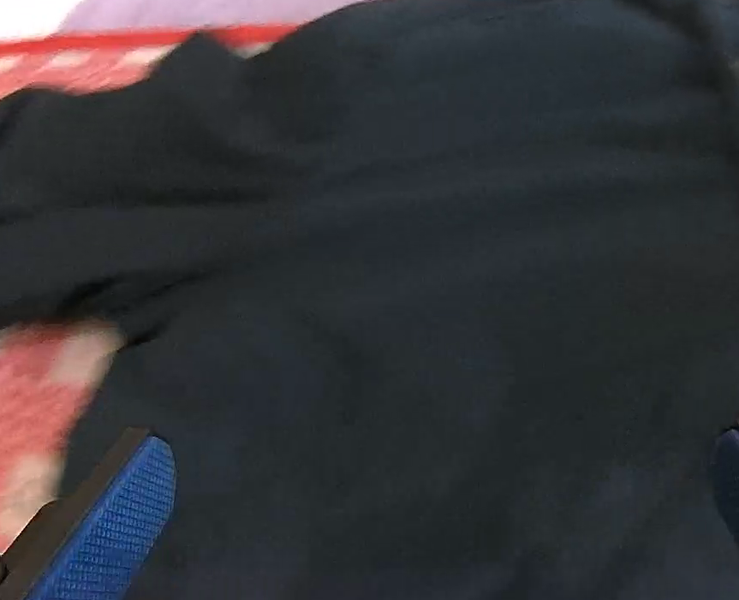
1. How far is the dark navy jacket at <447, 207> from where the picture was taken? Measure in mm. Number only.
257
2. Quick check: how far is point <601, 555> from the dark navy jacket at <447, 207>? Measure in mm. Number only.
147
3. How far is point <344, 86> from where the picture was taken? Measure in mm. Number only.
306
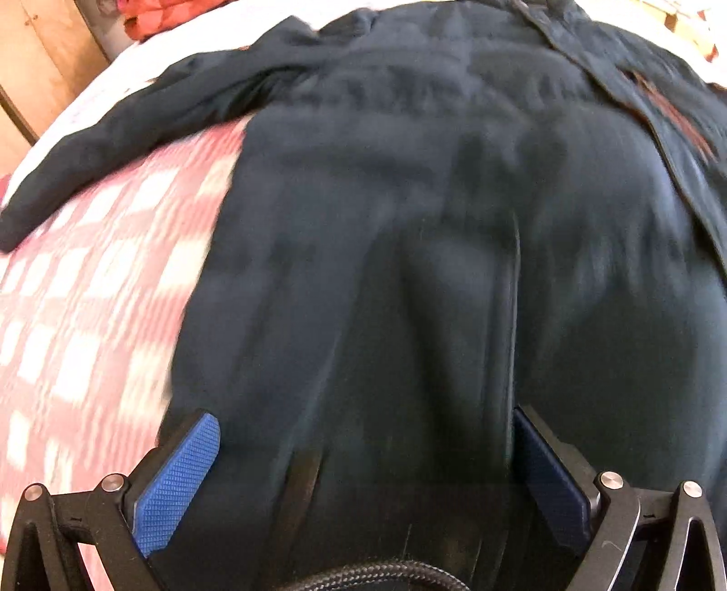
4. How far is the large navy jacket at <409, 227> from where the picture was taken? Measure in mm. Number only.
116
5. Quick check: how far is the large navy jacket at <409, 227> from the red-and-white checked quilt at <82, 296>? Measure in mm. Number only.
249
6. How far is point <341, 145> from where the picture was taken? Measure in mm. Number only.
135
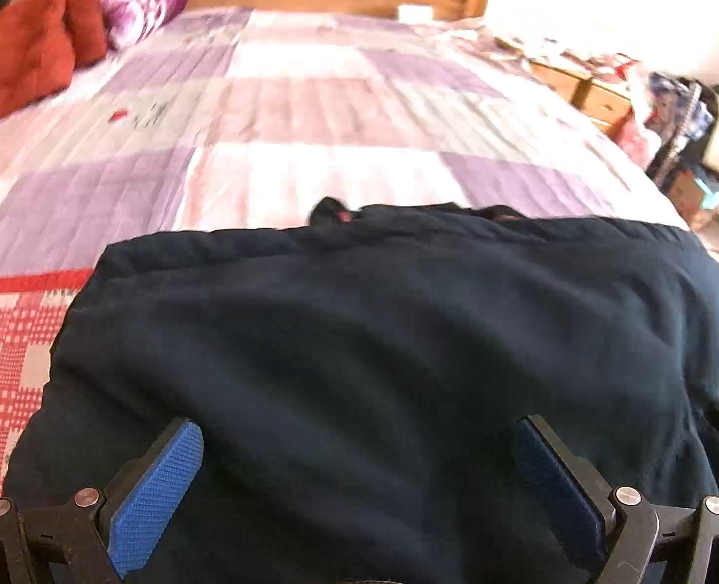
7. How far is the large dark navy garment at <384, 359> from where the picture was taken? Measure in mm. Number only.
120
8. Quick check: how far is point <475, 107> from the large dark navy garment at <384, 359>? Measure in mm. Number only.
643
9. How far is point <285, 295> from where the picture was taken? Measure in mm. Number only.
130
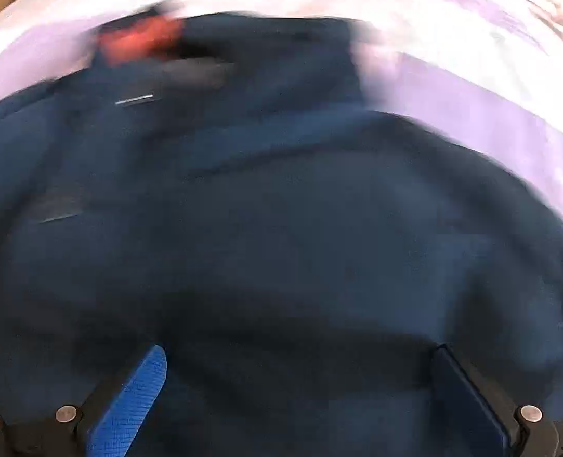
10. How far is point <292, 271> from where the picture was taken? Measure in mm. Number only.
120
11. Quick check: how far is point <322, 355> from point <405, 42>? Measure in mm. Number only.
301
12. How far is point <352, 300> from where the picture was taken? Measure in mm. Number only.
114
